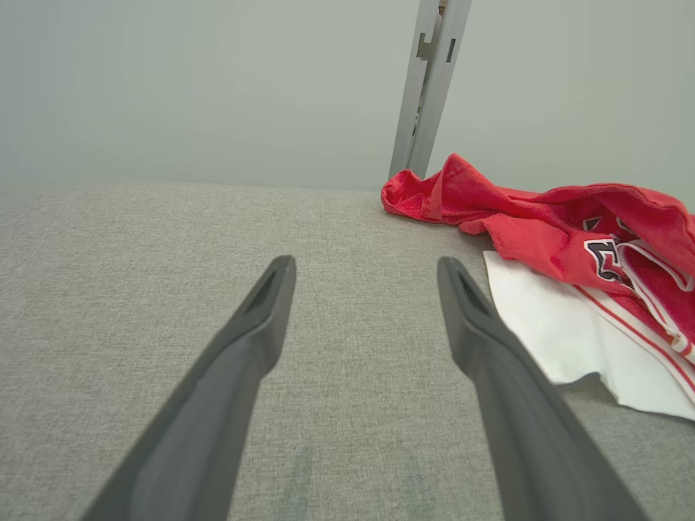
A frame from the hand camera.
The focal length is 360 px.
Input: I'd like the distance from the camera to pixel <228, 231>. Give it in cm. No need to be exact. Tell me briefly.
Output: Estimated at 29cm.
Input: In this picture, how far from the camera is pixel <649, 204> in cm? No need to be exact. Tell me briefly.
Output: Depth: 23cm.
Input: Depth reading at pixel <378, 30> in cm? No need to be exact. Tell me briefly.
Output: Looks like 53cm.
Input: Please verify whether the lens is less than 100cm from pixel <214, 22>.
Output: Yes.
